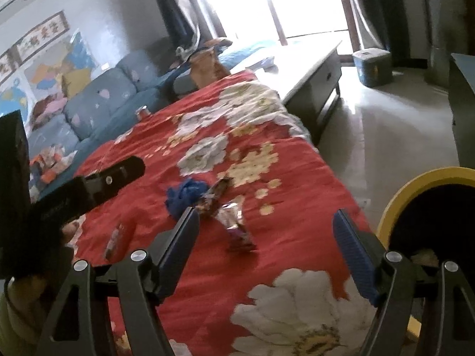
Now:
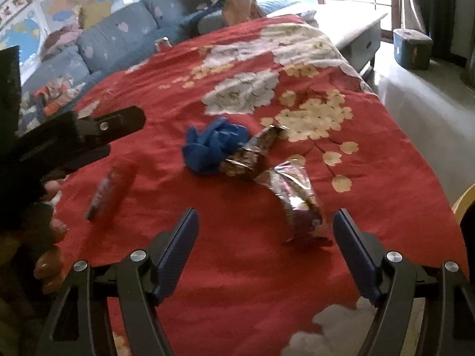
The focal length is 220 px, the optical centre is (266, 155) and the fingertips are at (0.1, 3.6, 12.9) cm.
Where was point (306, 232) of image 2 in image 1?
[239, 242]
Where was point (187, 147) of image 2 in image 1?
[168, 201]
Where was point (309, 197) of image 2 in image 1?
[238, 220]
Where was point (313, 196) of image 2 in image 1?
[241, 219]
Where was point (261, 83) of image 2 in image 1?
[216, 146]
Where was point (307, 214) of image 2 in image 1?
[237, 230]
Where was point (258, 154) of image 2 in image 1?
[212, 199]
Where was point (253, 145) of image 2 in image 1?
[209, 193]
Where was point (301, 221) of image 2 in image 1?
[235, 236]
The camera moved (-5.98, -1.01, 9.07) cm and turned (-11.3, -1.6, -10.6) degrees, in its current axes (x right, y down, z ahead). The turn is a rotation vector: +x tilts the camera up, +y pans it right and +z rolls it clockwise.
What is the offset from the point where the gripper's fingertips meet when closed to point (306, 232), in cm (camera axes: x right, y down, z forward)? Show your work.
Same point in image 1: (239, 242)
Lens distortion: too large to triangulate
Estimated depth ~ 13.1 cm
Right of the camera ~ 2.5 cm
Down from the camera ~ 4.8 cm
From the fingertips = (right, down, depth) - fingertips = (2.5, 4.8, 13.1) - (0.1, 3.6, 12.9) = (2.4, 1.2, 0.2) cm
Would the fingertips close on that exact spot? maybe
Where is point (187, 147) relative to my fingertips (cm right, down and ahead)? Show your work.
Same point in image 1: (168, 201)
Lens distortion: too large to triangulate
Estimated depth ~ 20.8 cm
Right of the camera ~ -7.8 cm
Down from the camera ~ -0.8 cm
From the fingertips = (right, down, depth) - fingertips = (-7.8, -0.8, 20.8) - (0.1, 3.6, 12.9) = (-7.9, -4.4, 7.9) cm
Would the fingertips close on that exact spot? no
